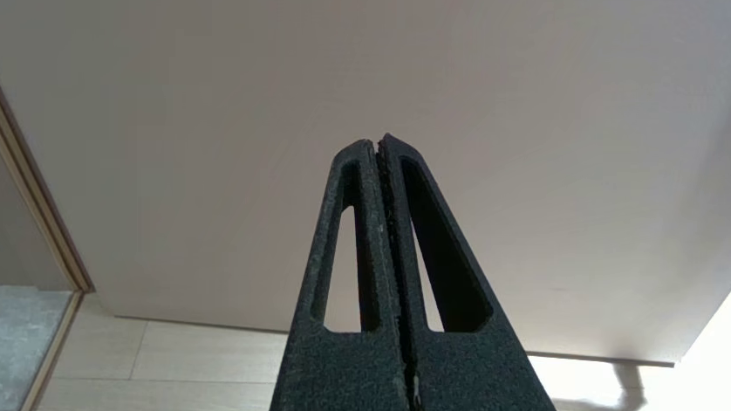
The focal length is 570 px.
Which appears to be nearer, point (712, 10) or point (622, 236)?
point (712, 10)

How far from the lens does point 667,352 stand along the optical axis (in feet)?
2.999

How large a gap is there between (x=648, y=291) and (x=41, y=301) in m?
0.965

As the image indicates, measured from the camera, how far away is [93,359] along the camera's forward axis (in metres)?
0.892

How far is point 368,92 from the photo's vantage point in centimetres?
62.3

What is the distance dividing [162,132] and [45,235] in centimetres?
34.1

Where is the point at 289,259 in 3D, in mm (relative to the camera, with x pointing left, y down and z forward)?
(115, 78, 822)

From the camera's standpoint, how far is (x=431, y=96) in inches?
24.44

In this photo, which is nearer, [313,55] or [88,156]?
[313,55]

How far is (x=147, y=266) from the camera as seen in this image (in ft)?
2.805

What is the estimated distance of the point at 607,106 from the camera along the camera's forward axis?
61.9 cm

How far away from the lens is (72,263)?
90.8cm

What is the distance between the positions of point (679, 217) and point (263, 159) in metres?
0.517

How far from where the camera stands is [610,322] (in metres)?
0.870

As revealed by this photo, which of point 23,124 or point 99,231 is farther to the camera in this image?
point 99,231

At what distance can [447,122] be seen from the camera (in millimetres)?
643

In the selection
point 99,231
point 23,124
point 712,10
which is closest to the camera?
point 712,10

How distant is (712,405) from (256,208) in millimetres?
740

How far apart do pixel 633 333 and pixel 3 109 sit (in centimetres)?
93.6

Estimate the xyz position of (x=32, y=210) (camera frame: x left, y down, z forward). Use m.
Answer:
(0.501, 0.008, 0.810)

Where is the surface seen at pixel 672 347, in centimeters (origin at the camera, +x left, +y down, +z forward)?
(-46.2, 21.5, 90.2)

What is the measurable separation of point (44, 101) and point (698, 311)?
92.1cm

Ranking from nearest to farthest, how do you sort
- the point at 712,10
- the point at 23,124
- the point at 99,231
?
the point at 712,10, the point at 23,124, the point at 99,231
